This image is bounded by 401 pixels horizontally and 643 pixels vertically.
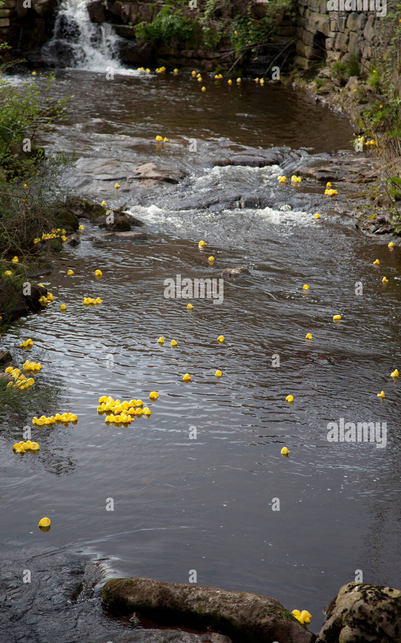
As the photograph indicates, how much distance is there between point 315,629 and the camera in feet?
13.7

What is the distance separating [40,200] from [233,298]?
3058 mm

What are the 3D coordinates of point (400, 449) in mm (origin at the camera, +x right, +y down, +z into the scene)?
(1725, 1108, 5962)

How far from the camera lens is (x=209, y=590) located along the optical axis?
13.7 feet

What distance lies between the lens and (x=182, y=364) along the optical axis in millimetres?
7198

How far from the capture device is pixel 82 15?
2083 cm

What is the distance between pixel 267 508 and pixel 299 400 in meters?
1.61

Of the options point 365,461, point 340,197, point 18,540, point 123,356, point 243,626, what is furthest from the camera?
point 340,197

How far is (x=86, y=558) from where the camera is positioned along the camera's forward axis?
15.3 feet

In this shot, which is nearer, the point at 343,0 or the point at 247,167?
the point at 247,167

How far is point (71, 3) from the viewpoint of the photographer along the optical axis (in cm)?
2092

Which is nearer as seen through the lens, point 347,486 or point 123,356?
point 347,486

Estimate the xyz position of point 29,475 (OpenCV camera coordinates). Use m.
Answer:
(-1.38, 1.24, 5.53)

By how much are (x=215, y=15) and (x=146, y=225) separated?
1219 cm

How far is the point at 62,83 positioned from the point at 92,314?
12.2 m

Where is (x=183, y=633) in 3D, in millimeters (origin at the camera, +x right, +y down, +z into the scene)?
(-95, 1789, 3948)

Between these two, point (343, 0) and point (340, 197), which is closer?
point (340, 197)

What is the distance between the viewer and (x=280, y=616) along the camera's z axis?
157 inches

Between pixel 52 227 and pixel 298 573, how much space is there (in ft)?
22.1

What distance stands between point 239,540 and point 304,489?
82 cm

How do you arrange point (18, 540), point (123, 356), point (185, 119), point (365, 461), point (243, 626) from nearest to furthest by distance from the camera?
1. point (243, 626)
2. point (18, 540)
3. point (365, 461)
4. point (123, 356)
5. point (185, 119)

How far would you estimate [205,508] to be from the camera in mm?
5194

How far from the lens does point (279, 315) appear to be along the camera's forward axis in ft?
26.9
